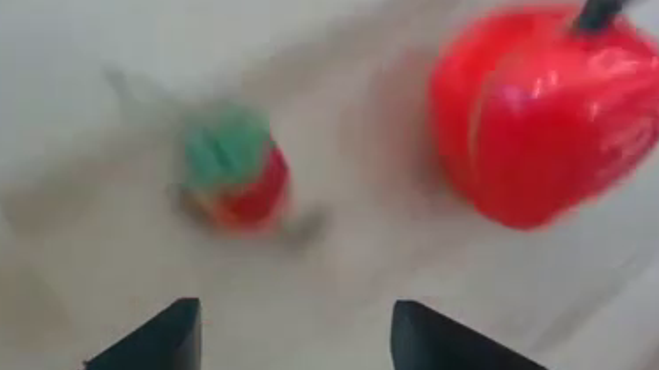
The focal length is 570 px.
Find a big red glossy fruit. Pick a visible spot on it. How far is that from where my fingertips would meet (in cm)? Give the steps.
Where the fingertips would meet: at (299, 323), depth ≈ 11.0 cm
Big red glossy fruit: at (555, 85), depth ≈ 13.6 cm
Ahead = object depth - fingertip depth = 13.6 - 11.0 = 2.6 cm
Right of the fingertips ≈ 6.4 cm
Down from the fingertips ≈ -5.2 cm
Straight-line distance = √(ahead² + right² + down²) = √(2.6² + 6.4² + (-5.2)²) = 8.6 cm
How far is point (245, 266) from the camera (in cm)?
16.1
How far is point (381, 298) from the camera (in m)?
0.17
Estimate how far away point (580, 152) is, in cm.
14.0
